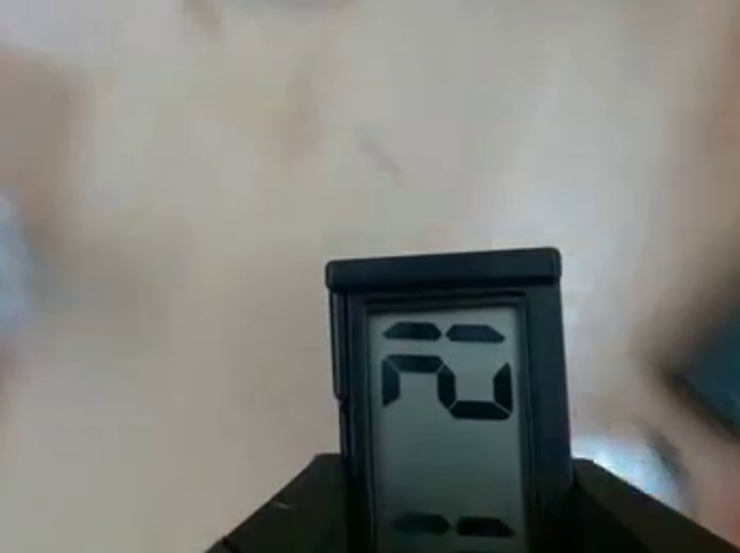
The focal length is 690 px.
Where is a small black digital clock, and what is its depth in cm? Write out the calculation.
Location: (452, 462)
Endpoints: (347, 480), (571, 468)
Span in pixels = √((571 − 347)² + (480 − 468)²) = 224 px
True span ≈ 3.1 cm
Depth = focal length × true span ÷ span in pixels = 690 × 3.1 ÷ 224 = 9.5 cm
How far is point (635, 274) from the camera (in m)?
0.18
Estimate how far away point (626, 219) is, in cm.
18.2
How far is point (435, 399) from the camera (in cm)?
9.5
